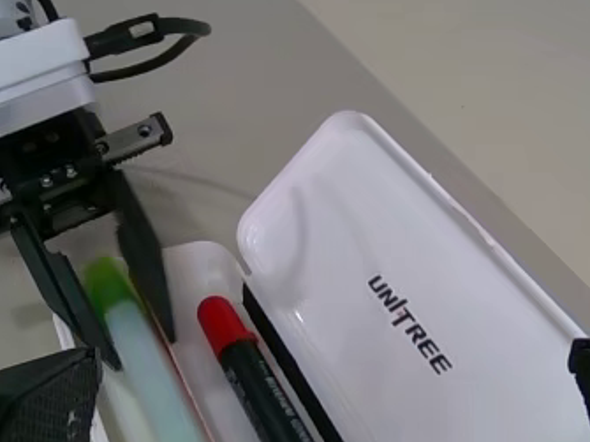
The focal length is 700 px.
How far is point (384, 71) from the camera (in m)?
0.52
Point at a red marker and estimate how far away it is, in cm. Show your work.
Pixel: (272, 416)
Endpoints: (257, 431), (294, 411)
Span in pixels = sqrt((294 - 257)^2 + (431 - 411)^2) = 42 px
Real span: about 1.7 cm
Distance = focal length * real span / span in pixels = 700 * 1.7 / 42 = 28.3 cm
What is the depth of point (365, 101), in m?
0.48
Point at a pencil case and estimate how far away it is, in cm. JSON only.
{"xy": [434, 353], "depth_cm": 26.4}
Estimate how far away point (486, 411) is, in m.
0.25
